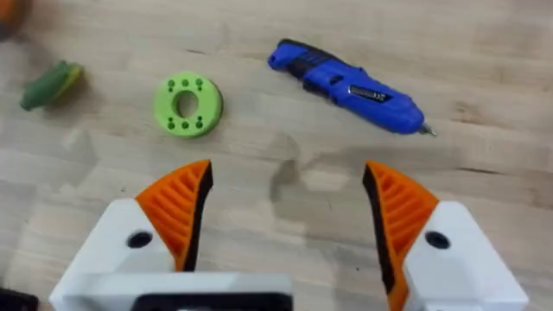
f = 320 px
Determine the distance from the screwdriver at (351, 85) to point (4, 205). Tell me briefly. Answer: Estimated: 21 inches.
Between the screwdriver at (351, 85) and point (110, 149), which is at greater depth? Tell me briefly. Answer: point (110, 149)
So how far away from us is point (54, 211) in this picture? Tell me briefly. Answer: Roughly 18 inches from the viewpoint.
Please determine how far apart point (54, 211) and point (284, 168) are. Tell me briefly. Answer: 13 inches
